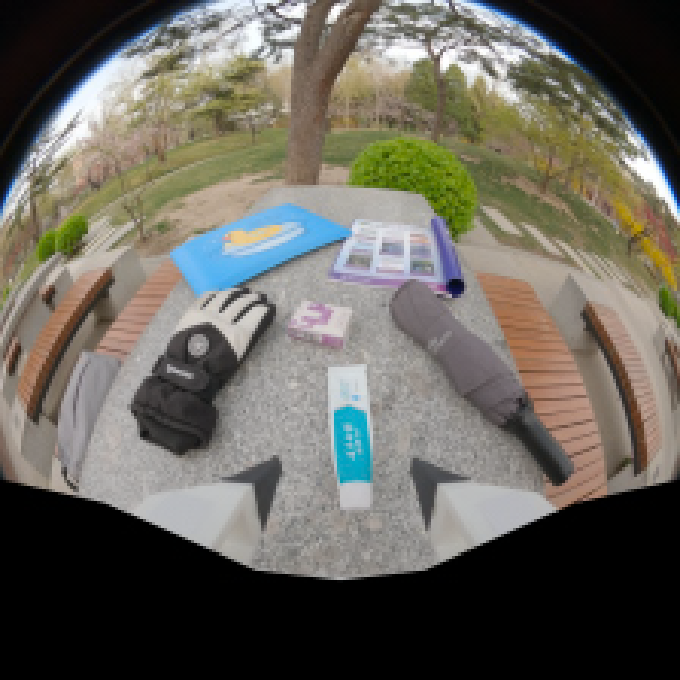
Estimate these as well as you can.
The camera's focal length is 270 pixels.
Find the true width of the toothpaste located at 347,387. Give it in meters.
approx. 0.037 meters
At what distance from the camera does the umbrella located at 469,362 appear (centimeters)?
approx. 26.6 centimeters
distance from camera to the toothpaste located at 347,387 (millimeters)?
approx. 290 millimeters
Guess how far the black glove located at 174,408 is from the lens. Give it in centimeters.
approx. 22.3 centimeters
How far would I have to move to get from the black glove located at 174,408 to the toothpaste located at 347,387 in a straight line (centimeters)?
approx. 18.7 centimeters
